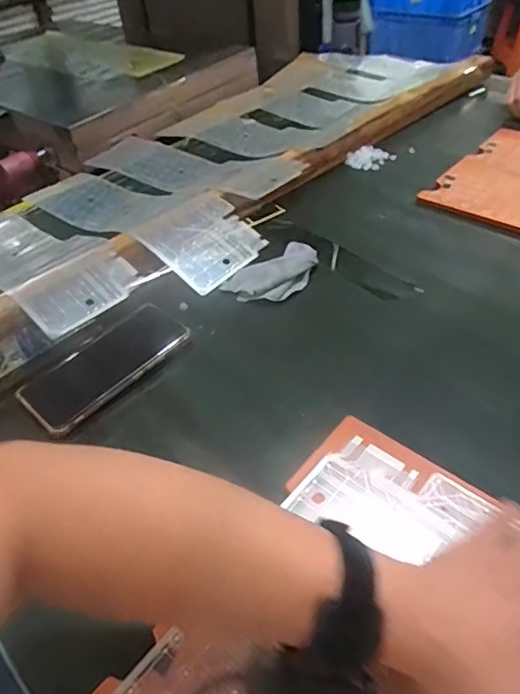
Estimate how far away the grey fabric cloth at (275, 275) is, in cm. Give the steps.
Opposite edges: (236, 299), (317, 255)
Actual size ~ 10.7 cm
Size in pixels = sqrt((317 - 236)**2 + (299 - 255)**2) = 92 px
Focal length ~ 530 px
Depth = focal length * actual size / size in pixels = 530 * 10.7 / 92 = 61.6 cm
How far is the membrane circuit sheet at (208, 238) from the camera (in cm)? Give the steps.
Opposite edges: (167, 211), (232, 276)
Actual size ~ 11.4 cm
Size in pixels = sqrt((232 - 167)**2 + (276 - 211)**2) = 92 px
Depth = focal length * actual size / size in pixels = 530 * 11.4 / 92 = 65.7 cm
